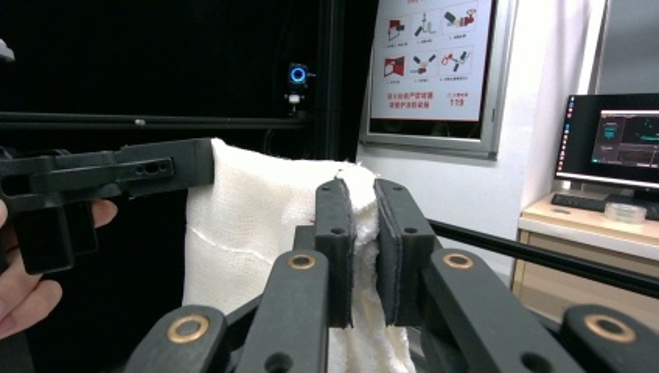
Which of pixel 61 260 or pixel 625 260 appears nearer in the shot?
pixel 61 260

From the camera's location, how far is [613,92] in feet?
4.83

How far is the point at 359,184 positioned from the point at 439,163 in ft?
4.40

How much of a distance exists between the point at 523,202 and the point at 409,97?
23.66 inches

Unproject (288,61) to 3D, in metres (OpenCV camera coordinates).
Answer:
(-0.167, -0.516, 1.392)

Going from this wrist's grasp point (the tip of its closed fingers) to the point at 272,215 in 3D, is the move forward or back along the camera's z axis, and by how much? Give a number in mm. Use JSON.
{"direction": "forward", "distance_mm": 50}

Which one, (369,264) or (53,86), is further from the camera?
(53,86)

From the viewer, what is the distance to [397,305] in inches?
3.18

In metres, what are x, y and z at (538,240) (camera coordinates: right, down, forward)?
(0.732, 0.188, 1.172)

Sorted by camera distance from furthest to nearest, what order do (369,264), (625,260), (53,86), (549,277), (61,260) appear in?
(549,277) > (625,260) > (53,86) > (61,260) > (369,264)

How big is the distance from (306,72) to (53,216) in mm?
1332

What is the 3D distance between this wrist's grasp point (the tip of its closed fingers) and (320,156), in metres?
1.30

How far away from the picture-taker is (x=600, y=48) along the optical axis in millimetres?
1484

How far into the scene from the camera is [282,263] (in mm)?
69

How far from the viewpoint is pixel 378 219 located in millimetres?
97

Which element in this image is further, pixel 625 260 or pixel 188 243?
pixel 625 260

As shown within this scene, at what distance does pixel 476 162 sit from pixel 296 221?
1.27m

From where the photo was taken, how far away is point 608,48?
1466mm

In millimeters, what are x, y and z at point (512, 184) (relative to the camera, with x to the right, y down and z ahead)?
(656, -8, 1204)

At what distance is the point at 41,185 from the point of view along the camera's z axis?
130 millimetres

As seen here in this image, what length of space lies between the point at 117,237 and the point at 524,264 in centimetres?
144.6

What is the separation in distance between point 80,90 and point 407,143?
1155mm

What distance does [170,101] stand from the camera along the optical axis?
1.10 m

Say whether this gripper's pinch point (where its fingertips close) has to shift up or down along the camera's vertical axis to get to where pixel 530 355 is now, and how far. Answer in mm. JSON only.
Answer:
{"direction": "down", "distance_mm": 17}

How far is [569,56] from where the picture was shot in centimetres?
133.2

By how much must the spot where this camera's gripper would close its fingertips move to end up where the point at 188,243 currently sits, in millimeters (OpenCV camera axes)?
(-85, 25, 72)

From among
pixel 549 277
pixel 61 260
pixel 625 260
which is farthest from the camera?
pixel 549 277
